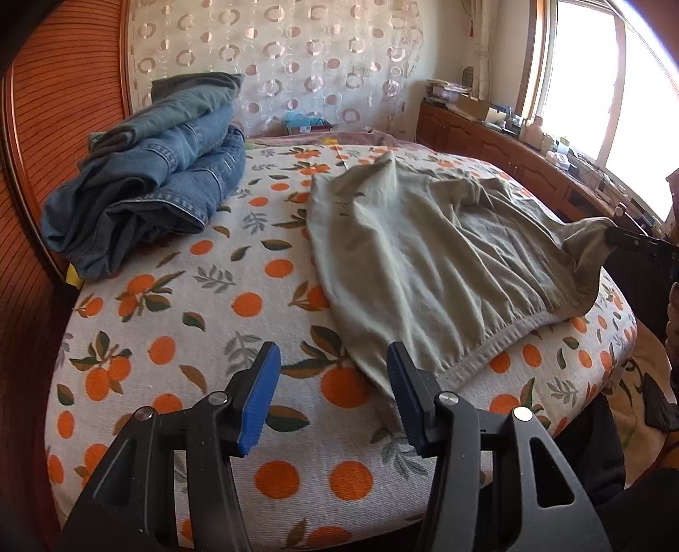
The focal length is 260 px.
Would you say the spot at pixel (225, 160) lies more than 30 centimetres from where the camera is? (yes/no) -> No.
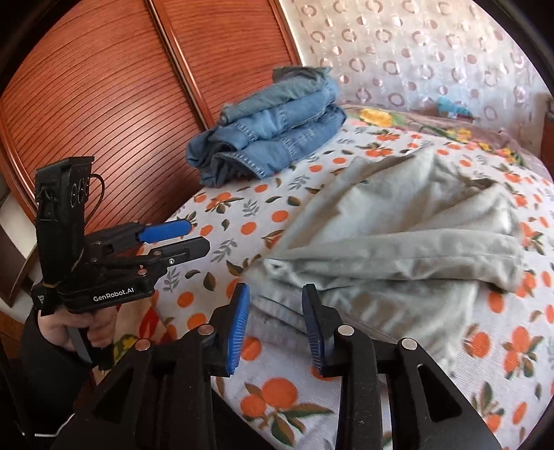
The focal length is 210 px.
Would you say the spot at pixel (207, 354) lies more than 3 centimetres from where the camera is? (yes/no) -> Yes.
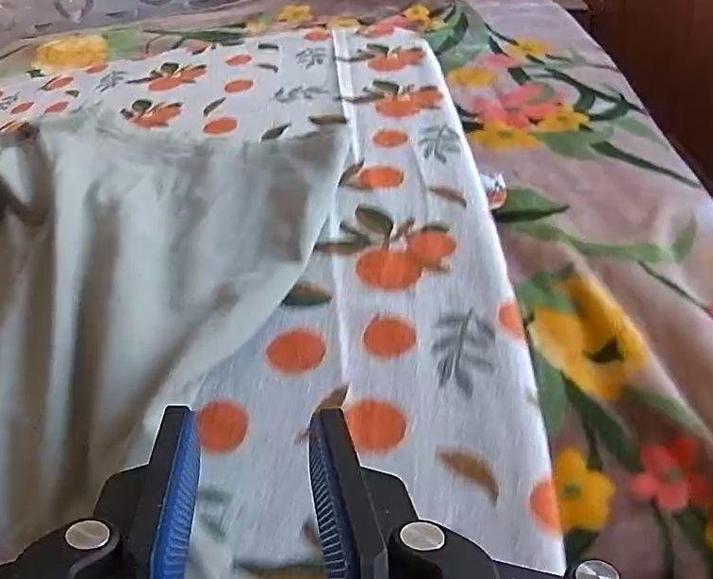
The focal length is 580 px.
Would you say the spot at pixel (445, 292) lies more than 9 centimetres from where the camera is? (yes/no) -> Yes.
